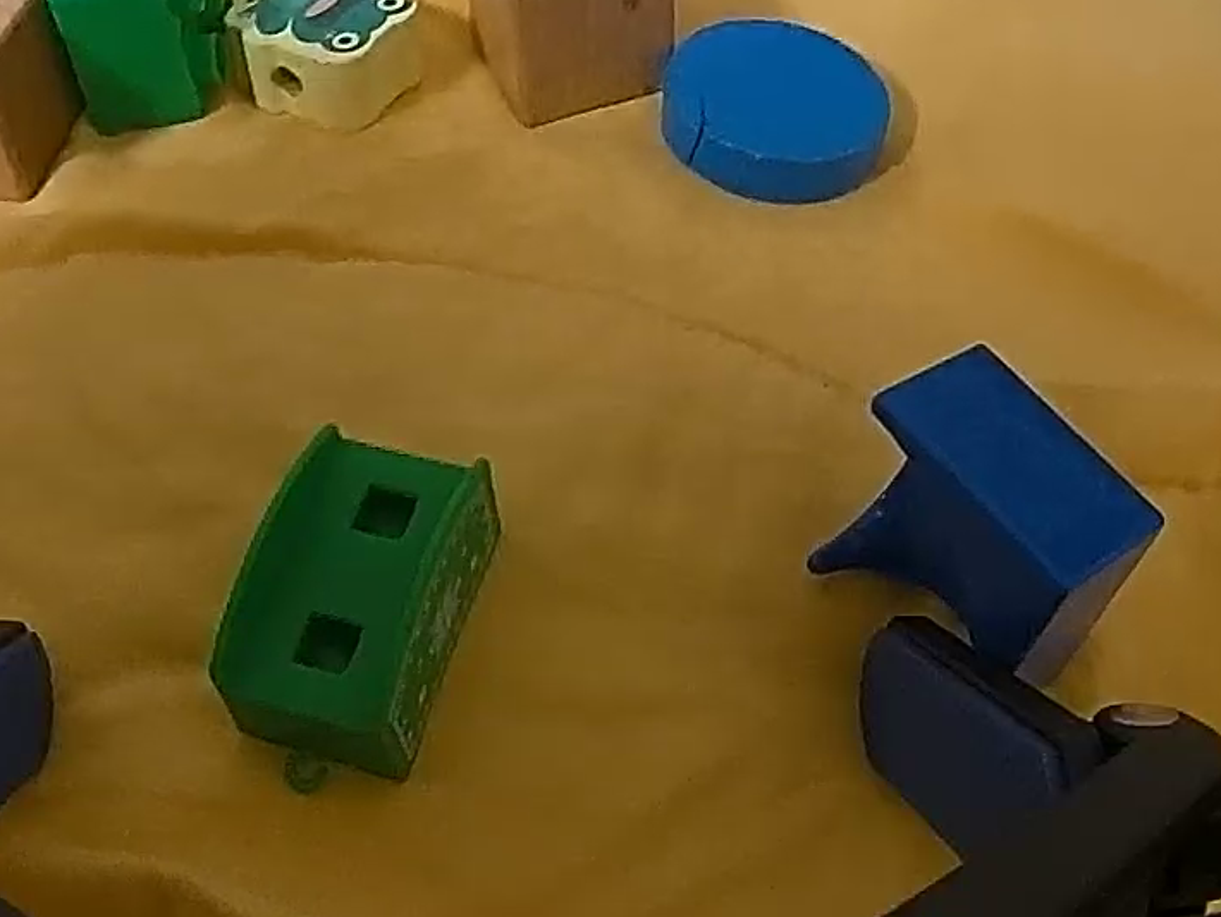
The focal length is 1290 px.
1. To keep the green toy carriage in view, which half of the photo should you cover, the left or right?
Right.
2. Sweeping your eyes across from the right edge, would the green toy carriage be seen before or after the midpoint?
After.
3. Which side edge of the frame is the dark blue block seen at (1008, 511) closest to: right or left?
Right.
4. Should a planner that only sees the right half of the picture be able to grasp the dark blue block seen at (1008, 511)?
Yes.
